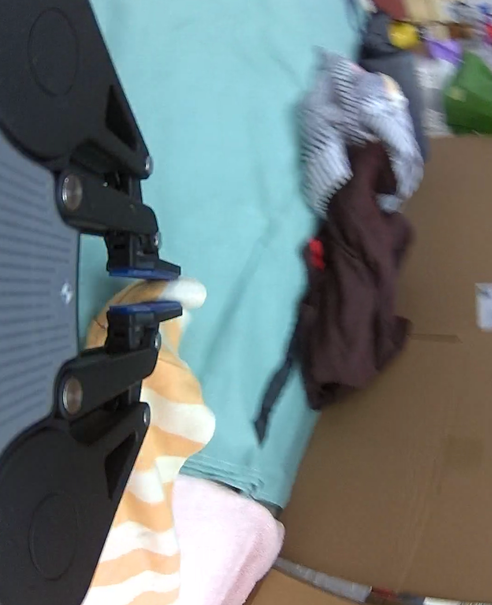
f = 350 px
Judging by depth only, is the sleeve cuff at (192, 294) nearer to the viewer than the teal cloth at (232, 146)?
yes
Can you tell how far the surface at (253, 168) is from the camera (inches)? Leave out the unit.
11.7
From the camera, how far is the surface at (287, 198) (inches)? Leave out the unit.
13.8
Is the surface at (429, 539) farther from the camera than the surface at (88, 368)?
yes
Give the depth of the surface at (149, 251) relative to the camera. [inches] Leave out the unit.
4.3
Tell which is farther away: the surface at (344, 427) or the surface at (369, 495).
surface at (344, 427)
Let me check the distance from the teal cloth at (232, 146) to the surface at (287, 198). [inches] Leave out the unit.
4.0
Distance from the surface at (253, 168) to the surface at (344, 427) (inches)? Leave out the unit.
12.4
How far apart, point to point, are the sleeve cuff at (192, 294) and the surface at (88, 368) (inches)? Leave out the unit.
3.7
